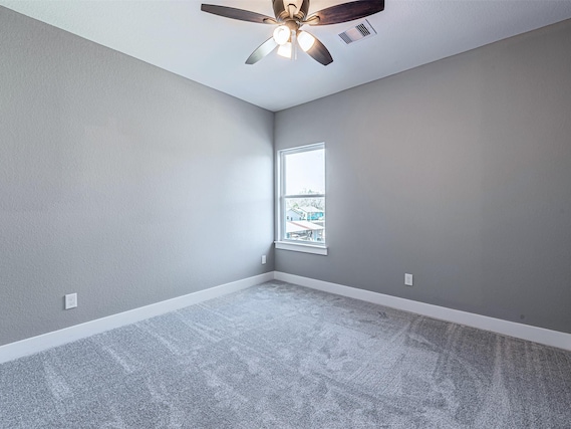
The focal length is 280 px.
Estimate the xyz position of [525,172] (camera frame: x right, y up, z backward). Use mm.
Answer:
(2094, 369, -2456)

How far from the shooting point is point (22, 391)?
5.72 feet

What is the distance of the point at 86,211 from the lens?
99.1 inches

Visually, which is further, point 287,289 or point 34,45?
point 287,289

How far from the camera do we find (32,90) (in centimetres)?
222

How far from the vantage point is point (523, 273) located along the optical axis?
2.47 metres

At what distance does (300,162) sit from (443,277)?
2423 mm

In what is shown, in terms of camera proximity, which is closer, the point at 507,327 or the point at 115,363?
the point at 115,363

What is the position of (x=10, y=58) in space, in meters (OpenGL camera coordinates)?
(-2.13, 1.20, -2.12)

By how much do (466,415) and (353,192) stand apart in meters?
2.42

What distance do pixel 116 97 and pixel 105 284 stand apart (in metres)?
1.82

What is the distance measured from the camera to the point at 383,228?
3.29m

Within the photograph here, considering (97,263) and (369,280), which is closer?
(97,263)

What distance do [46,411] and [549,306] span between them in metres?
3.68

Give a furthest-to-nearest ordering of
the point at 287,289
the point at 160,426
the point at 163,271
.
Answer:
the point at 287,289, the point at 163,271, the point at 160,426

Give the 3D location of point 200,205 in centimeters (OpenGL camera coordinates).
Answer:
(-106, 11, -344)

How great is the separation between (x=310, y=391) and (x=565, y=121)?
2876 millimetres

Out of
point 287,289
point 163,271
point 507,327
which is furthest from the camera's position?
point 287,289

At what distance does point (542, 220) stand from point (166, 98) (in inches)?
150

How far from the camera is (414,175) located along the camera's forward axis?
10.1 ft

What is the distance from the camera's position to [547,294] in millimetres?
2364

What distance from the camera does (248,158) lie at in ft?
13.1

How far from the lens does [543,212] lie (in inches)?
93.7
